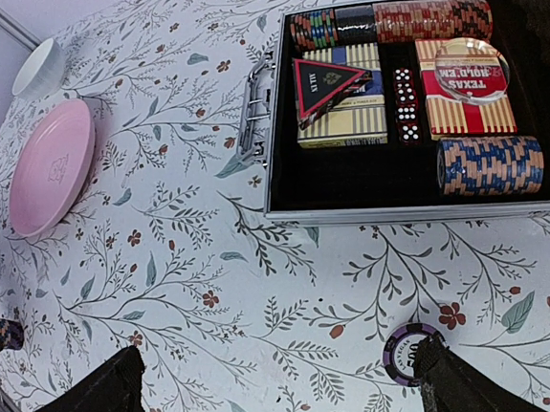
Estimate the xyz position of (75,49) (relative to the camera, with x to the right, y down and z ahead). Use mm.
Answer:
(-387, -301, 498)

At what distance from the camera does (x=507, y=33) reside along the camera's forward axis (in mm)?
187

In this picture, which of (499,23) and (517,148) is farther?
(499,23)

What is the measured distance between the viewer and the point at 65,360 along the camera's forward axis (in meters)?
0.282

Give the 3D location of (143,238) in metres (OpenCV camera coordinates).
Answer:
(-0.123, 0.031, 0.290)

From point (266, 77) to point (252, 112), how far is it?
1.69 inches

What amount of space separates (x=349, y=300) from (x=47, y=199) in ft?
1.291

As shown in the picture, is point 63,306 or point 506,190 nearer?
point 506,190

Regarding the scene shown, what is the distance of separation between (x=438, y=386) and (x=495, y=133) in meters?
0.182

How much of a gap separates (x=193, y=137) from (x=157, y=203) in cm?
7.3

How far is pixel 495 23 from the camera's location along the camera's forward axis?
19.6 cm

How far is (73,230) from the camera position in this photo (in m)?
0.332

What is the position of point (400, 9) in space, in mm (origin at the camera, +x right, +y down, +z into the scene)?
(103, -162, 221)

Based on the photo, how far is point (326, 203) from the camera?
21.1 centimetres

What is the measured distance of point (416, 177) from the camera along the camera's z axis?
216 mm

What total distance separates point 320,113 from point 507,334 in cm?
20.5

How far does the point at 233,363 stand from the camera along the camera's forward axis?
22.6cm

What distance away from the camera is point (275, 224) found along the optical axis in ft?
0.819

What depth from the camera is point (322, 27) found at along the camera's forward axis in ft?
0.801

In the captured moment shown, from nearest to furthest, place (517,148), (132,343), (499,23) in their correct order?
(517,148), (499,23), (132,343)

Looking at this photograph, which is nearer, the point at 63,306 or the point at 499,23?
the point at 499,23

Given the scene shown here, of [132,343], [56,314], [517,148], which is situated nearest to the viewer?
[517,148]

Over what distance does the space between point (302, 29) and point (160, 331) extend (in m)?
0.286
